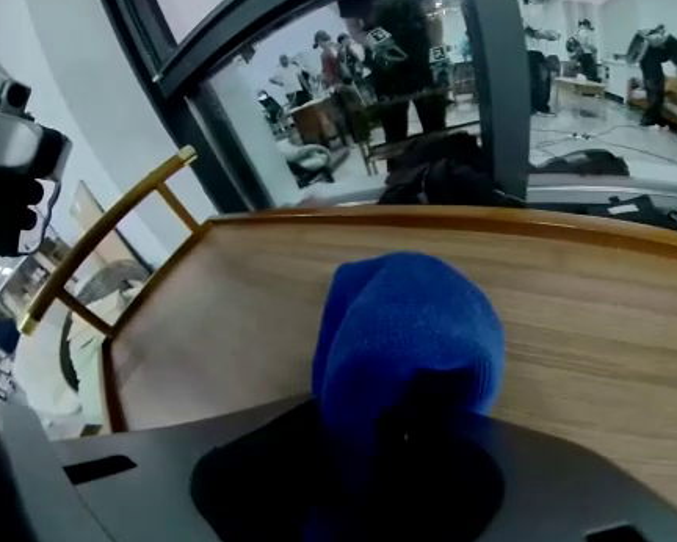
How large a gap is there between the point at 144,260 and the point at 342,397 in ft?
3.893

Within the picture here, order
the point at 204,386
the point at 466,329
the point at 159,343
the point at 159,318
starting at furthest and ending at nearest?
the point at 159,318
the point at 159,343
the point at 204,386
the point at 466,329

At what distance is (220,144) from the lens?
806 mm

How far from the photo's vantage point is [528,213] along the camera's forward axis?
124 mm

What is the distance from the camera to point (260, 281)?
0.719 feet

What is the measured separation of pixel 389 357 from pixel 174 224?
879 mm

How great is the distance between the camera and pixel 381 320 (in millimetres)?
83

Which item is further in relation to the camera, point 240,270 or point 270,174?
point 270,174

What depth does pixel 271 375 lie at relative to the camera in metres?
0.142

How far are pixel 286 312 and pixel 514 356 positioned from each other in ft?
0.493

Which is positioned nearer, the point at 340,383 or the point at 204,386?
the point at 340,383

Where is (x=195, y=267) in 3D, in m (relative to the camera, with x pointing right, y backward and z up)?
(-0.209, -0.318, 0.007)

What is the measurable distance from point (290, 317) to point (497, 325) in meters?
0.134

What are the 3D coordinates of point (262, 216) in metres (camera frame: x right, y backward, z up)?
(-0.098, -0.295, 0.070)

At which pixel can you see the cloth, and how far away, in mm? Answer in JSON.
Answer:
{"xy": [403, 336], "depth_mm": 79}

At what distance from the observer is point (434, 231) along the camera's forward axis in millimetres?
166

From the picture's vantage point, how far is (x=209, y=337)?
19.5cm

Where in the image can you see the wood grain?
[624, 336]

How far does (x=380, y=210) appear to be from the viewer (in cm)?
19.4
